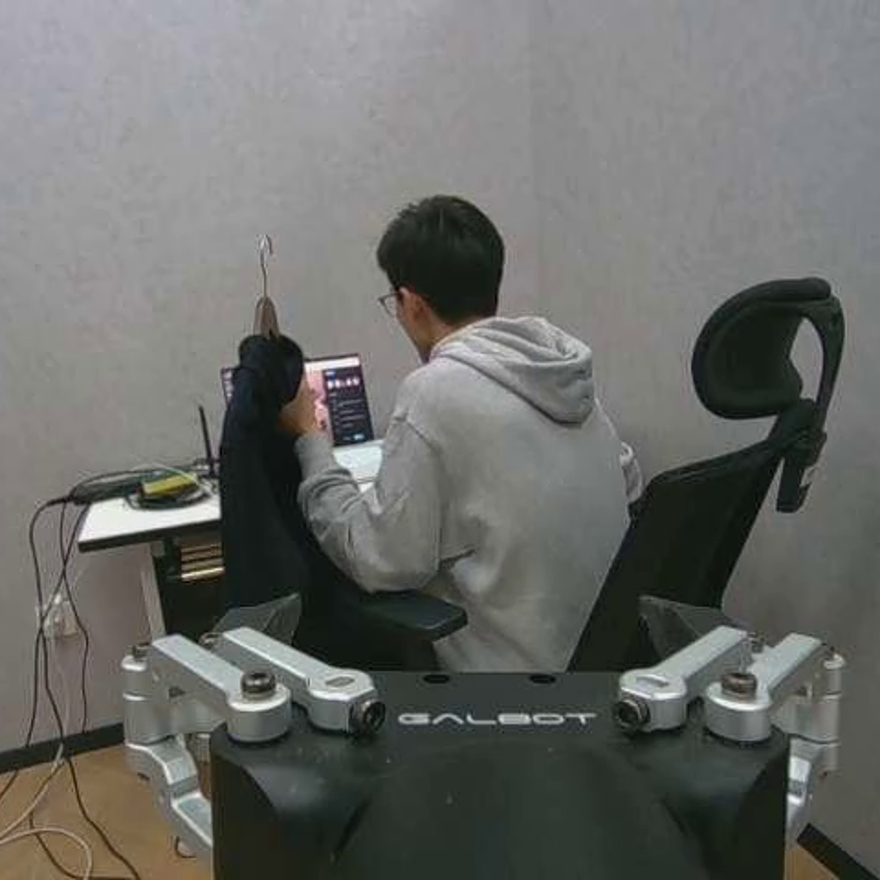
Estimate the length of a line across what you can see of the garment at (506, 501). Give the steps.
Actual size ≈ 45.2 cm
Opposite edges: (375, 592), (612, 429)
Apparent size = √((612 - 375)² + (592 - 429)²) = 288 px
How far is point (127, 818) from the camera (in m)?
1.670
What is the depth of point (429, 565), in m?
1.048
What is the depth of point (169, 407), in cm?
184.8
